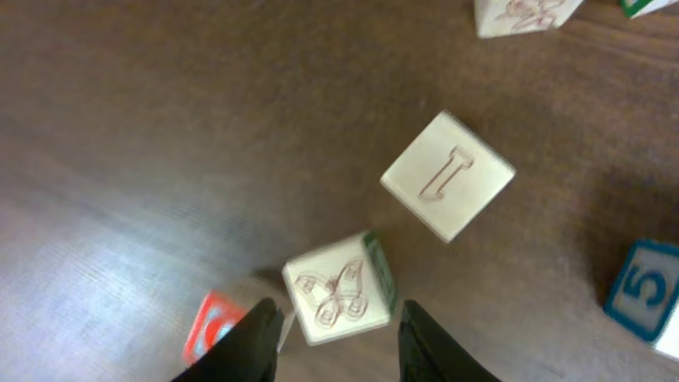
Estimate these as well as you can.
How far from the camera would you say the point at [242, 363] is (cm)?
Looks like 6.3 cm.
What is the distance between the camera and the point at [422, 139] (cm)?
About 11.4 cm.
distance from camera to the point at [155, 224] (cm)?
Maybe 17.4 cm.
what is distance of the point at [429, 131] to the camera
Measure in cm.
Estimated at 11.3 cm.
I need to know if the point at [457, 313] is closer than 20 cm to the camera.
Yes
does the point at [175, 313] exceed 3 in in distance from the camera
Yes
